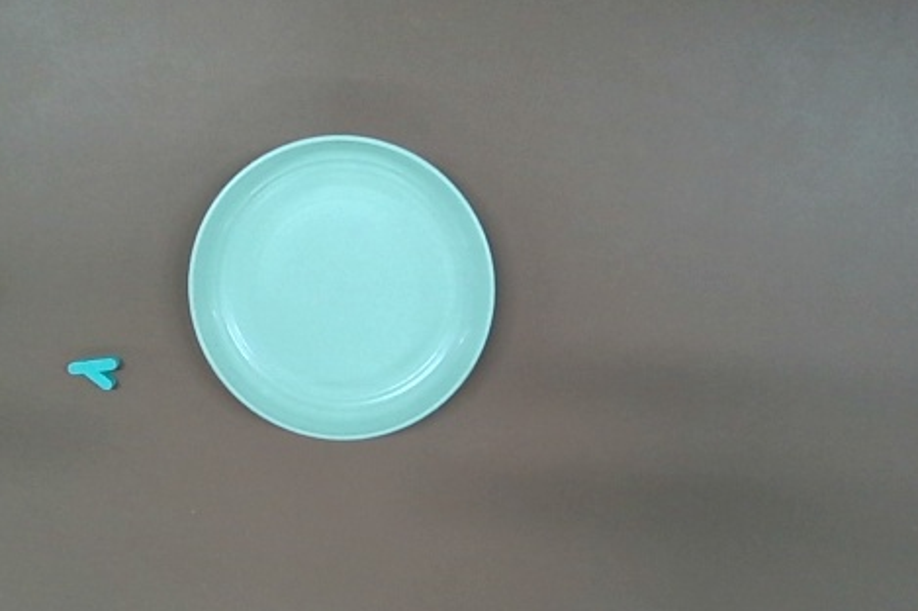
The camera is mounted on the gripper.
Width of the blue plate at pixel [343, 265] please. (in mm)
Approximately 198mm.
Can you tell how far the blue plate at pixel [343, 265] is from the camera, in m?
Close to 0.508m.
